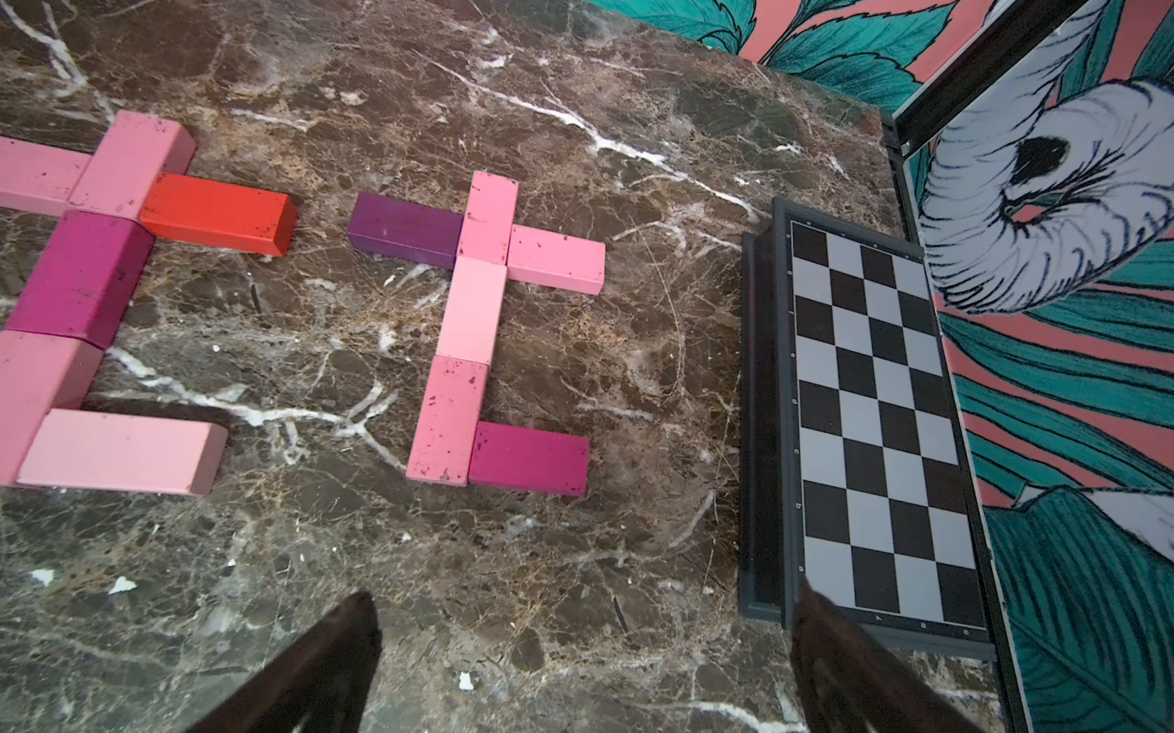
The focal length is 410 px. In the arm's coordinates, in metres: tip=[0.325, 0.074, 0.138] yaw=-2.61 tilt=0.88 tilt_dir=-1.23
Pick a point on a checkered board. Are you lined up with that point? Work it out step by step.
Checkered board: pixel (877, 412)
Where the gripper would land, going straight down: (529, 583)
Offset right in the image ≈ 0.202 m
Offset up in the image ≈ 0.088 m
Image right, in the arm's axes = (cos(yaw), sin(yaw)) = (cos(-2.61), sin(-2.61)) = (-0.862, -0.507)
Image up, in the arm's axes = (-sin(yaw), cos(yaw)) = (0.507, -0.862)
Move = offset right × image right + offset up × image up = 0.202 × (-0.862, -0.507) + 0.088 × (0.507, -0.862) = (-0.130, -0.178) m
New position = tip + move = (0.325, 0.074) + (-0.130, -0.178) = (0.195, -0.104) m
Length of the move = √((-0.130)² + (-0.178)²) = 0.220 m
Lined up (within 0.02 m)? 0.220 ≥ 0.02, so no
